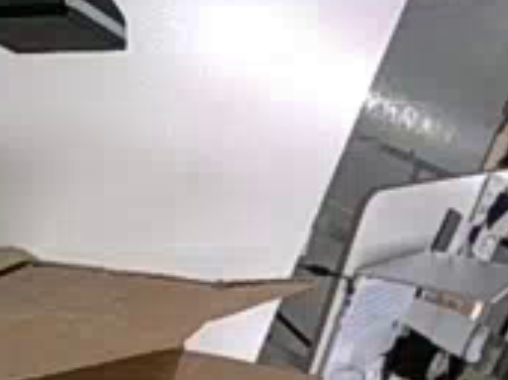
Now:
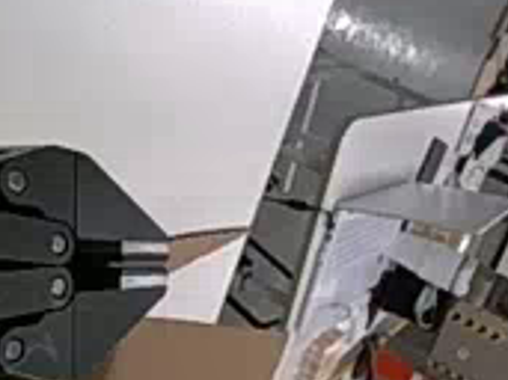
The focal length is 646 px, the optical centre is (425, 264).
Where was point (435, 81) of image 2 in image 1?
[447, 152]
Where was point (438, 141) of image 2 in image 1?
[453, 211]
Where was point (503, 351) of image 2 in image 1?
out of view
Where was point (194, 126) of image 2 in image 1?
[243, 201]
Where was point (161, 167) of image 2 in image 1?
[212, 237]
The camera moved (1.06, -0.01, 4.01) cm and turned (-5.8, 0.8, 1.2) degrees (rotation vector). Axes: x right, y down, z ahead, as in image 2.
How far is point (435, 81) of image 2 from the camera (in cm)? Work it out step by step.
Same point in image 1: (447, 152)
Lens distortion: small
Without the rotation = (447, 152) rotated by (5.8, -0.8, -1.2) degrees = (435, 83)
Shift in y = 83 − 81 = 2 px, too small to triangulate
Depth by eye ≈ 360.0 cm
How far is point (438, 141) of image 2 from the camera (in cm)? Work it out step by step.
Same point in image 1: (453, 211)
Lens distortion: small
Without the rotation = (453, 211) rotated by (5.8, -0.8, -1.2) degrees = (442, 144)
Shift in x = 442 − 438 = 4 px, too small to triangulate
Depth by eye ≈ 138.9 cm
